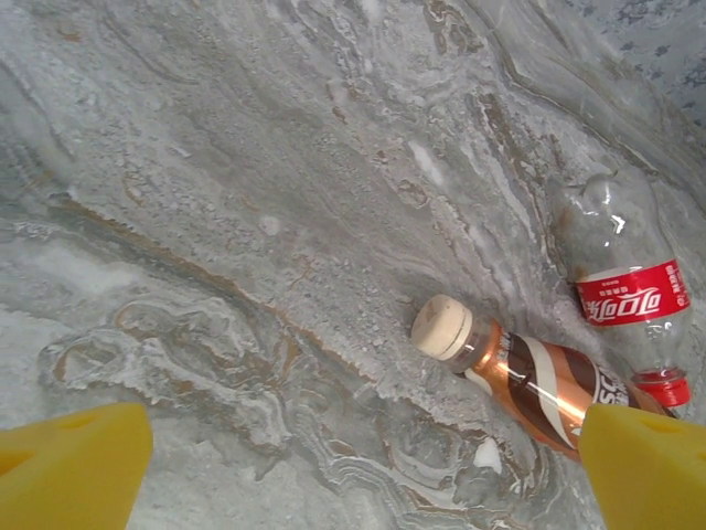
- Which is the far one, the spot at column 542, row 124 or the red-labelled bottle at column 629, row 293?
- The spot at column 542, row 124.
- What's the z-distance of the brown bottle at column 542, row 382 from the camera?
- 21.7 cm.
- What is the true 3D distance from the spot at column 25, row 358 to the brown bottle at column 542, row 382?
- 22.5 cm.
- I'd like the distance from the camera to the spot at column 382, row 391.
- 22.5 cm.
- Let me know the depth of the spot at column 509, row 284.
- 28.6 cm.
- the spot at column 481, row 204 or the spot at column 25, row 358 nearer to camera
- The spot at column 25, row 358.
